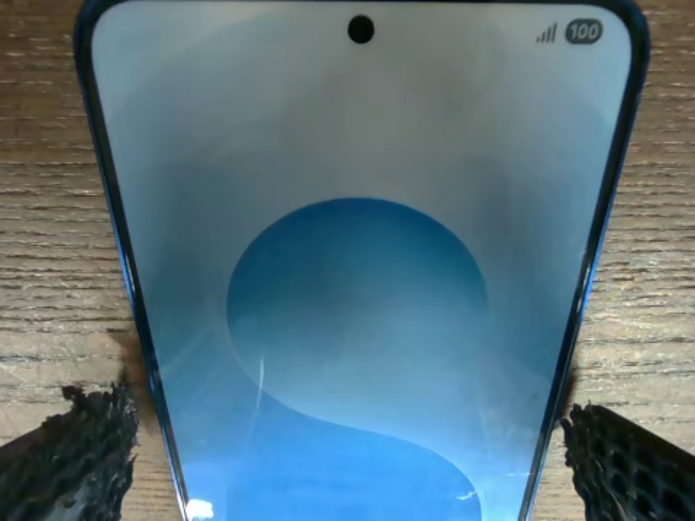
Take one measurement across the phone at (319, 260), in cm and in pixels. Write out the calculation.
Real size ≈ 8.1 cm
Endpoints: (123, 260), (594, 260)
Size in pixels = 594 - 123 = 471 px
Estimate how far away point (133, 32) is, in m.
0.063
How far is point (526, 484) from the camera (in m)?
0.104
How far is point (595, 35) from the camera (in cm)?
6.3
